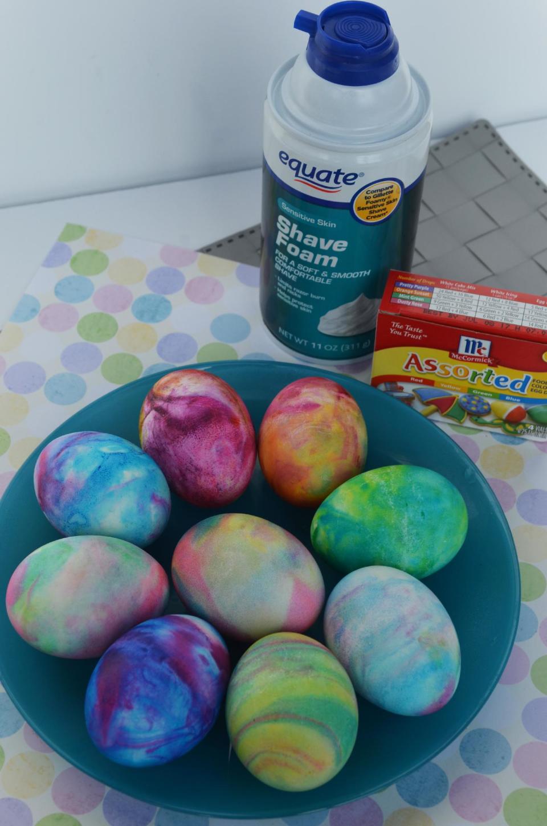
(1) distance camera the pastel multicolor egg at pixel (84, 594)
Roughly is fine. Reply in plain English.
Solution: 45 centimetres.
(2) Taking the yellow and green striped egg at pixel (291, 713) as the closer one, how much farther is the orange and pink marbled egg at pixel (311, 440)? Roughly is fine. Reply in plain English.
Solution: It's 7 centimetres farther away.
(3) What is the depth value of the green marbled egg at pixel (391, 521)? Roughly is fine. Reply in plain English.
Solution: The depth is 47 centimetres.
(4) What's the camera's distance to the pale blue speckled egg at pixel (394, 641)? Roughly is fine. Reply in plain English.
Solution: It's roughly 45 centimetres from the lens.
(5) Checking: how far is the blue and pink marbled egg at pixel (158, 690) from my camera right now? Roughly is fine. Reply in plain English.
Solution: Maybe 43 centimetres.
